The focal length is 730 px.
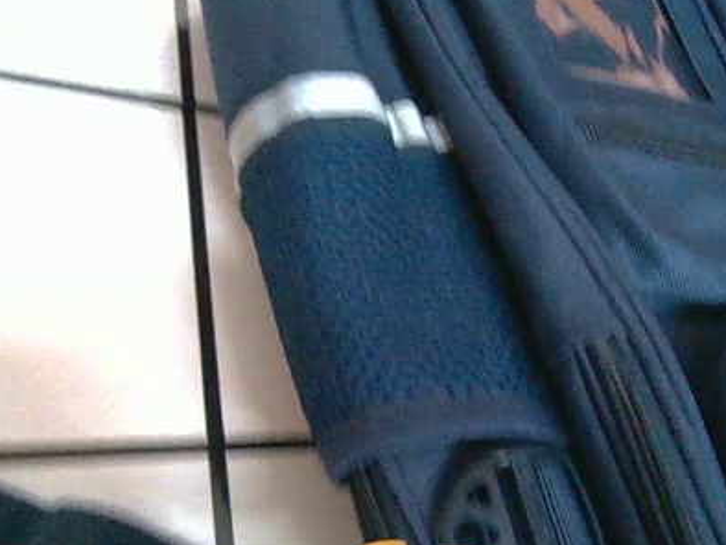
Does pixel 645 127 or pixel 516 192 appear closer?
pixel 516 192

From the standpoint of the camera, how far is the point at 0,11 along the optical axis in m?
0.202

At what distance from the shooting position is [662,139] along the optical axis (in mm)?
206

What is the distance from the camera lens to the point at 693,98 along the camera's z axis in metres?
0.227

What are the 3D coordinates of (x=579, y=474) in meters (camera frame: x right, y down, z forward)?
(0.042, 0.039, 0.136)

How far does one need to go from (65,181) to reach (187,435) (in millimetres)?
70

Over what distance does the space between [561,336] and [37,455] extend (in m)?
0.107

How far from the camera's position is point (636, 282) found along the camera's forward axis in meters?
0.168

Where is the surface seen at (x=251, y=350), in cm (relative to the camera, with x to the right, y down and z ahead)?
(-2.7, 1.9, 17.7)

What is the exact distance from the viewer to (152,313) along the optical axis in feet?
0.565

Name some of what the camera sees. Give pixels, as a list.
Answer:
- backpack (409, 299)

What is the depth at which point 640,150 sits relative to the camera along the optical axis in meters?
0.198

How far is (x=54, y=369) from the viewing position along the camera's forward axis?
15.7cm

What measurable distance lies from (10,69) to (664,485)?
18.3 cm

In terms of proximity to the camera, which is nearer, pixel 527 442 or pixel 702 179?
pixel 527 442

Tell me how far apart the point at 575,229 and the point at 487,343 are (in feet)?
0.114

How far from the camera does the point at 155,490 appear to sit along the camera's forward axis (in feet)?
0.496

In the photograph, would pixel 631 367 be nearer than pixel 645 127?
Yes
